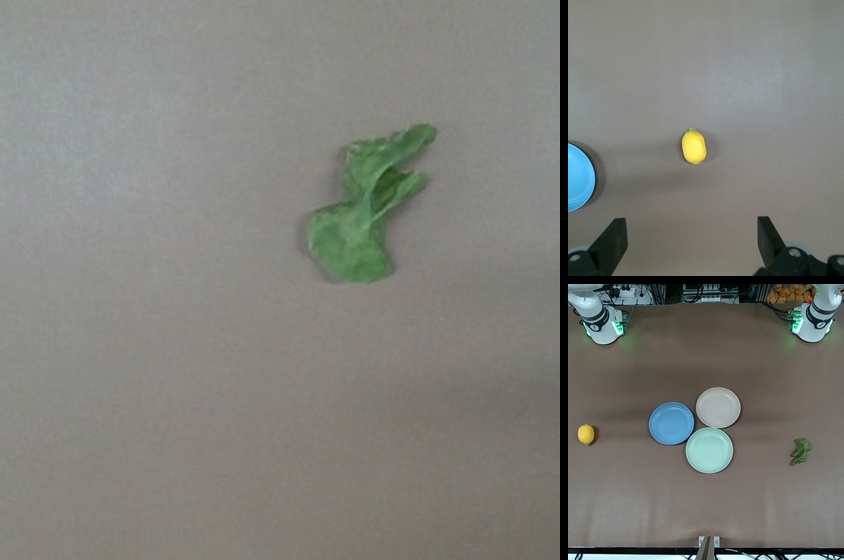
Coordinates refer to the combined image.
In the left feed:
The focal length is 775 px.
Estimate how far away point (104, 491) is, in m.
0.639
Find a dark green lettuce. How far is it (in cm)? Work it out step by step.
Pixel: (367, 212)
Opposite edges: (337, 281), (393, 133)
Apparent size = √((393 − 337)² + (281 − 133)²) = 158 px
True size ≈ 11.9 cm
Depth = focal length × true size / apparent size = 775 × 11.9 / 158 = 58.4 cm
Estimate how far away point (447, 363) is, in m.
0.615
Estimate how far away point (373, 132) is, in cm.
59.0
